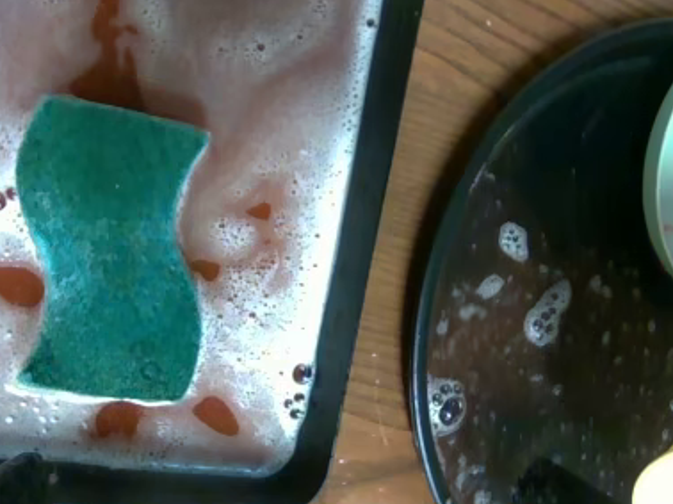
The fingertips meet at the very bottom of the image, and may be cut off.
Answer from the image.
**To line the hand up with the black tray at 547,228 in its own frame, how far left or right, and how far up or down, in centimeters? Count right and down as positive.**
[14.3, 4.0]

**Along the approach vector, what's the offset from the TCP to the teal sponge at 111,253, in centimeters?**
14.0

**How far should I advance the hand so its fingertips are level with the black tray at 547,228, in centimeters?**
22.4

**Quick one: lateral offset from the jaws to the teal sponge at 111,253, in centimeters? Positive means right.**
-6.8

